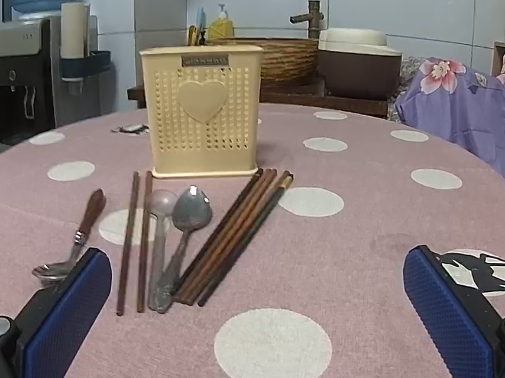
The camera's distance to the cream perforated utensil basket comes out to 40.9 cm.
To fit around the cream perforated utensil basket, the fingers should spread 12.9 cm.
